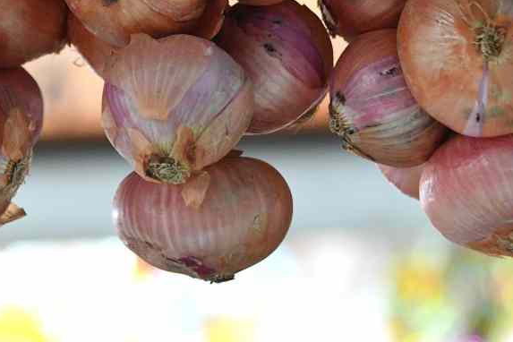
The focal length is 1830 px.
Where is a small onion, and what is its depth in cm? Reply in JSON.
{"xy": [207, 218], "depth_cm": 63.4}
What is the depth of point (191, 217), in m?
0.63
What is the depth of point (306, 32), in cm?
66.7
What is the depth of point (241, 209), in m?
0.64
